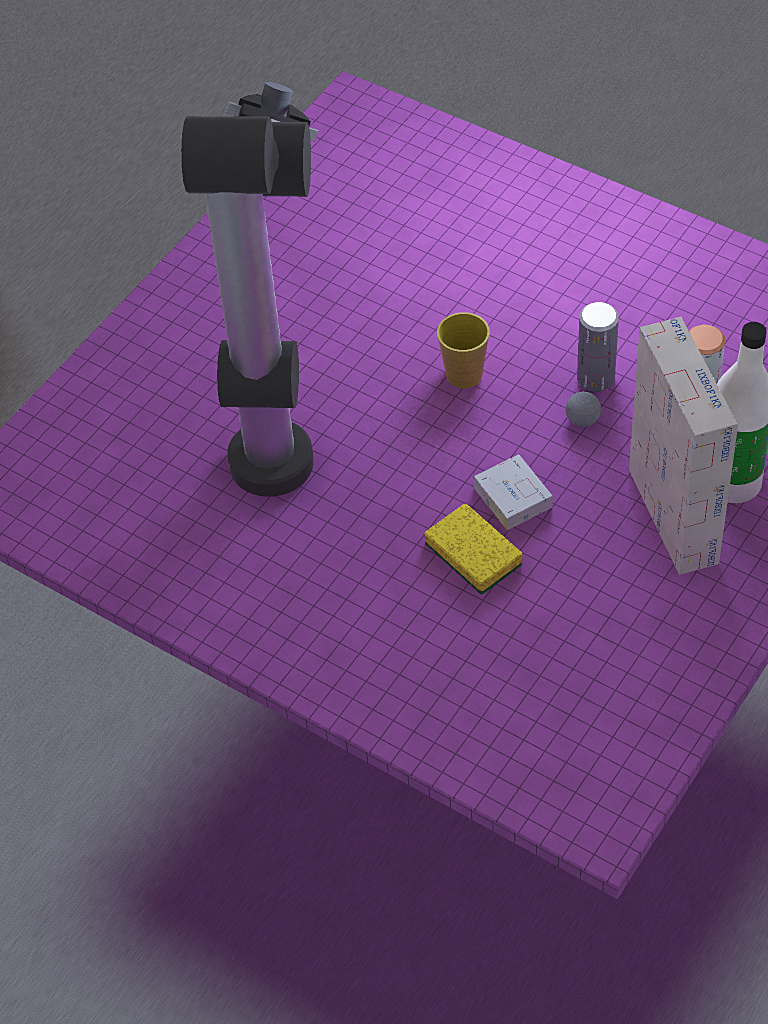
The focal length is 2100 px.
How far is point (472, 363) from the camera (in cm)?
289.5
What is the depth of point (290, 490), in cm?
284.1
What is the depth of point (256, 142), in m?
2.385
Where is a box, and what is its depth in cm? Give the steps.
Pixel: (513, 492)
Opposite edges: (494, 467), (532, 517)
Size in pixels = sqrt((532 - 494)^2 + (517 - 467)^2) = 63 px
Actual size: about 8.8 cm
Distance from the camera = focal length * actual size / size in pixels = 2100 * 8.8 / 63 = 293.3 cm
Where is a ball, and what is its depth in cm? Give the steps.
Pixel: (583, 409)
Opposite edges: (565, 409), (600, 409)
Size in pixels = 600 - 565 = 35 px
Actual size: about 4.8 cm
Distance from the camera = focal length * actual size / size in pixels = 2100 * 4.8 / 35 = 288.0 cm
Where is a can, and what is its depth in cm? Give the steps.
Pixel: (597, 346)
Opposite edges: (578, 346), (616, 347)
Size in pixels = sqrt((616 - 578)^2 + (347 - 346)^2) = 38 px
Actual size: about 5.2 cm
Distance from the camera = focal length * actual size / size in pixels = 2100 * 5.2 / 38 = 287.4 cm
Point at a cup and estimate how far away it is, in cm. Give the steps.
Pixel: (463, 348)
Opposite edges: (454, 385), (466, 312)
Size in pixels = sqrt((466 - 454)^2 + (385 - 312)^2) = 74 px
Actual size: about 10.4 cm
Distance from the camera = focal length * actual size / size in pixels = 2100 * 10.4 / 74 = 295.1 cm
